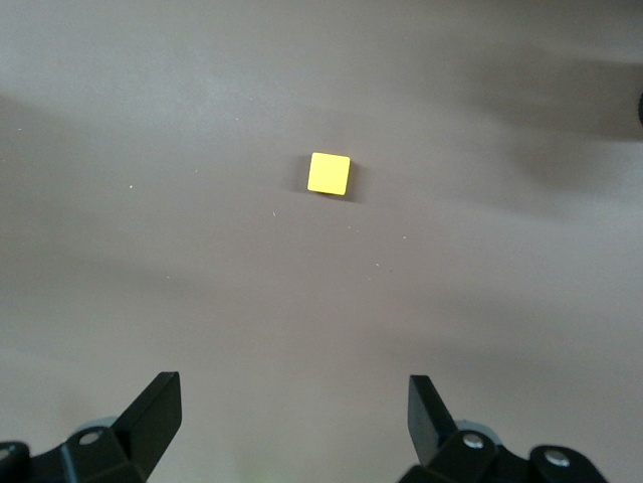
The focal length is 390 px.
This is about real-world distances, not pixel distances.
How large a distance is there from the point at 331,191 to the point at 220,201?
16.9 centimetres

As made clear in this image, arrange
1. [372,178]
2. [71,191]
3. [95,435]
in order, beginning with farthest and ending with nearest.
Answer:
[71,191] > [372,178] > [95,435]

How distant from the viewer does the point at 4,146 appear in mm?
583

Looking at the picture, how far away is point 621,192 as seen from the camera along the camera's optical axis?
0.520m

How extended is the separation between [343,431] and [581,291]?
412 millimetres

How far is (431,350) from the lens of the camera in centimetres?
58.0

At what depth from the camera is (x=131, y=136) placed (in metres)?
0.564

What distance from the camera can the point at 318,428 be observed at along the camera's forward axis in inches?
24.31

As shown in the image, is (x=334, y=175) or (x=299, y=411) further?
(x=299, y=411)

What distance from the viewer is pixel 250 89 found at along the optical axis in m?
0.539

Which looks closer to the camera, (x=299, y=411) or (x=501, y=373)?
(x=501, y=373)

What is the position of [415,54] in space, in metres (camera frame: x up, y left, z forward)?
(0.250, -0.121, 0.513)

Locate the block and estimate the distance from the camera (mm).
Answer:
(329, 173), 512 mm

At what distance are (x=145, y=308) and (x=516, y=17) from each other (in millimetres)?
668

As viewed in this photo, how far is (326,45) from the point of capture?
1.709ft

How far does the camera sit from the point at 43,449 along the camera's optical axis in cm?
67.0

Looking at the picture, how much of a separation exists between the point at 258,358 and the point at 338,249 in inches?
8.44

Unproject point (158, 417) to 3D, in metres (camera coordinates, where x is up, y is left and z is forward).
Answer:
(-0.058, 0.056, 0.129)
